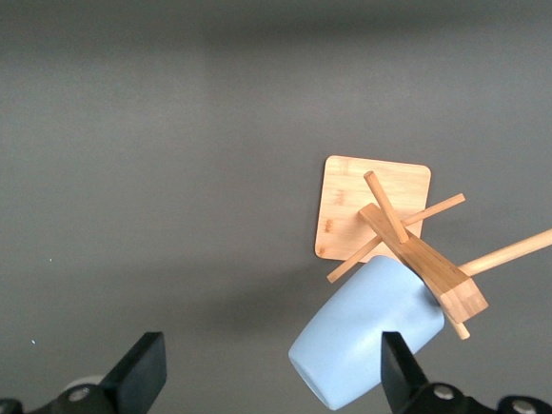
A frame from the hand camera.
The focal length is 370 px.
Question: How far is point (512,84) from where the picture was taken? (Unit: meters)
Answer: 0.536 m

Question: How far is point (260,88) from where the picture was taken? (Unit: meters)
Answer: 0.555 m

Question: How far is the cup at (368,342) from where the picture was taken? (Unit: meters)
Answer: 0.252 m

